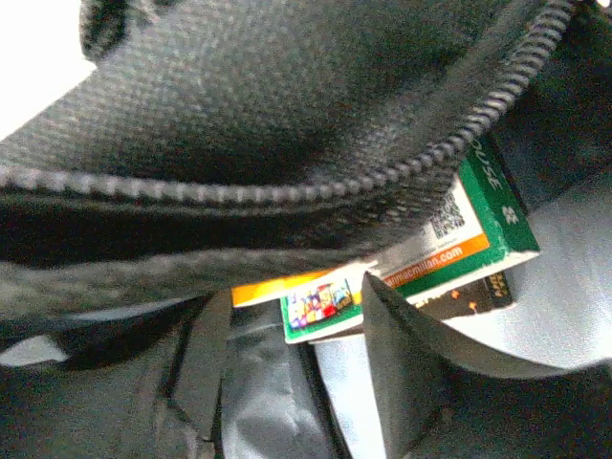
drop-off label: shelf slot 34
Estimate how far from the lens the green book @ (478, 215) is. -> approx. 0.113 metres
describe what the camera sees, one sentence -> A dark grey fabric item with a zipper edge partly covers a green-edged book stacked on another dark book, with black gripper fingers in the foreground.
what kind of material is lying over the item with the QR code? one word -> Fabric
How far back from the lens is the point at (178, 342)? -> approx. 0.085 metres
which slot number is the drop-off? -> slot 34
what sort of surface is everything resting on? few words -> a plain light grey surface
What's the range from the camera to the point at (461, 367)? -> approx. 0.065 metres
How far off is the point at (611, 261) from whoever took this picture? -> approx. 0.134 metres
